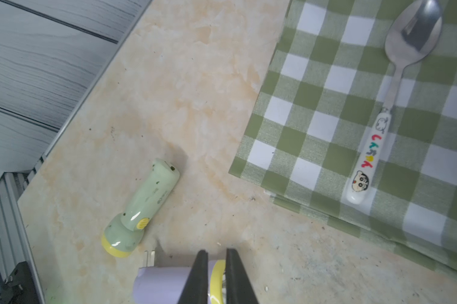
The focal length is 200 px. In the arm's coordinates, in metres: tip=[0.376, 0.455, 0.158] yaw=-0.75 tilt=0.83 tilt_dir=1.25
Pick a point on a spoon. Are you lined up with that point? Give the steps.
Spoon: at (396, 83)
Spot straight below the gripper: (272, 223)
Offset right in the picture ≈ 0.122 m
Offset up in the picture ≈ 0.119 m
Picture right, in the arm's axes = (cos(yaw), sin(yaw)) = (cos(-0.75), sin(-0.75)) = (0.732, -0.682)
Picture up, in the arm's axes = (-sin(yaw), cos(yaw)) = (0.682, 0.732)
Move = offset right · picture right + offset up · picture up = 0.122 · (0.732, -0.682) + 0.119 · (0.682, 0.732) = (0.170, 0.004) m
Target = tip + move = (0.376, 0.455) + (0.170, 0.004) = (0.546, 0.459) m
Distance to move = √(0.170² + 0.004²) = 0.170 m
Lined up (within 0.02 m)? 0.170 ≥ 0.02, so no
